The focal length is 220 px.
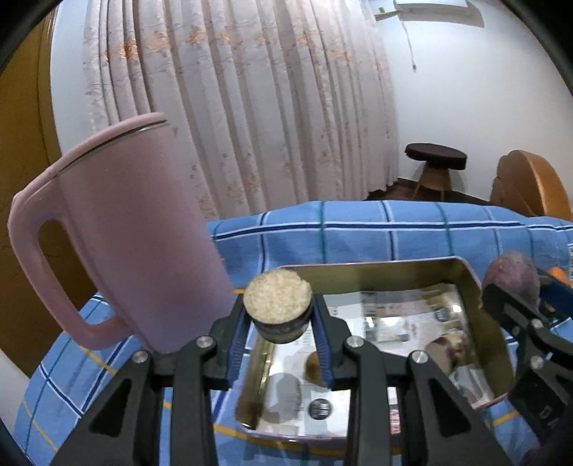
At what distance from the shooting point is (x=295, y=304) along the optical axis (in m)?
0.10

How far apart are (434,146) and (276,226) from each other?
2127 mm

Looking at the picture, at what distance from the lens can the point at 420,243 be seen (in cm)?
21.2

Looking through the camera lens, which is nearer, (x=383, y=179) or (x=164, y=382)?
(x=164, y=382)

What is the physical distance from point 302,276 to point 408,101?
2.45 meters

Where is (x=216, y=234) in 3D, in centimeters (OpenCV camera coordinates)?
(-9.3, -1.6, 30.9)

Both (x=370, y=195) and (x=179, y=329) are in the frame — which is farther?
(x=370, y=195)

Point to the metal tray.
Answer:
[469, 283]

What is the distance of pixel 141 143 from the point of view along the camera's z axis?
12.0cm

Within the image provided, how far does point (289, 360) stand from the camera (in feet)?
0.56

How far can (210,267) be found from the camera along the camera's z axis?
0.677 ft

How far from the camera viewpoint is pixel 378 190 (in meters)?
2.00

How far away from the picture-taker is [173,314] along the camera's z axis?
17.3 centimetres

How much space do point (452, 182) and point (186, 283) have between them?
2591 millimetres

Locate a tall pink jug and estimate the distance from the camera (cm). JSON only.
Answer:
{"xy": [125, 233], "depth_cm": 13.1}

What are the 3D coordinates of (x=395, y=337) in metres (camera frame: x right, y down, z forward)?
(0.104, 0.084, 0.167)

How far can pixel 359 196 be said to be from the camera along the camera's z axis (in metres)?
1.68

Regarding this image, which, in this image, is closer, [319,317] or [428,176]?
[319,317]

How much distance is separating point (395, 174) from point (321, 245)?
7.683ft
